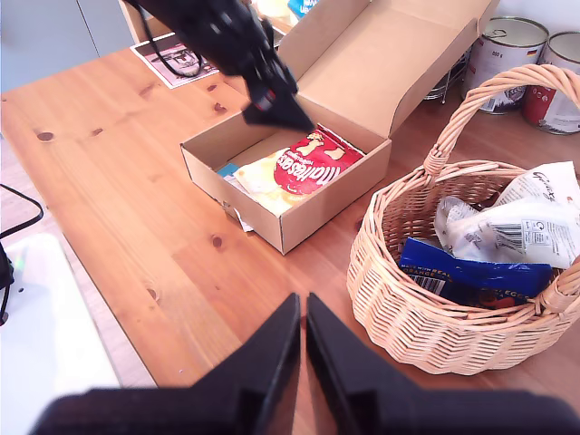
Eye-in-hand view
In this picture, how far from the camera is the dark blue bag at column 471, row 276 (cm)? 31 centimeters
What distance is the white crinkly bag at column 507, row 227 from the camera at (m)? 0.32 meters
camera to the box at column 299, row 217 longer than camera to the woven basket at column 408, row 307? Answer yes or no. yes
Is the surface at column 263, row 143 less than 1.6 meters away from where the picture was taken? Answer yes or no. yes
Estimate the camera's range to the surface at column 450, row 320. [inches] 12 inches
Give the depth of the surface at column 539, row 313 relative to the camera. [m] 0.30 meters
